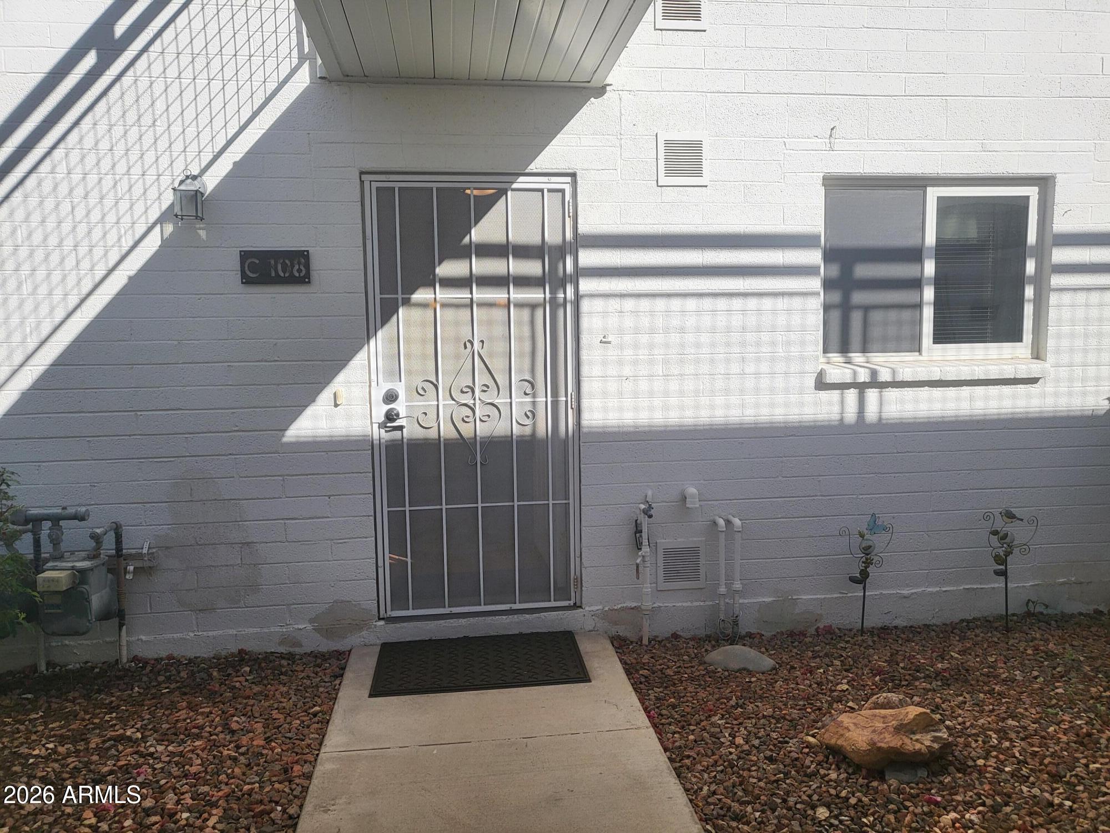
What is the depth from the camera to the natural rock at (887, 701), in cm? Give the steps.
Opposite edges: (863, 705), (911, 704)
Real size across the line of sight ~ 18.5 cm
Apparent size = sqrt((911 - 863)**2 + (705 - 704)**2) = 48 px
Focal length ~ 830 px
Distance = focal length * real size / apparent size = 830 * 18.5 / 48 = 319.9 cm
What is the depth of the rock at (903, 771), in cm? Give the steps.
Opposite edges: (884, 772), (927, 774)
Real size across the line of sight ~ 15.2 cm
Apparent size = sqrt((927 - 884)**2 + (774 - 772)**2) = 43 px
Distance = focal length * real size / apparent size = 830 * 15.2 / 43 = 293.4 cm
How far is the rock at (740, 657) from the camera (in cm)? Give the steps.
Opposite edges: (704, 658), (775, 662)
Real size across the line of sight ~ 31.9 cm
Apparent size = sqrt((775 - 704)**2 + (662 - 658)**2) = 71 px
Distance = focal length * real size / apparent size = 830 * 31.9 / 71 = 372.9 cm
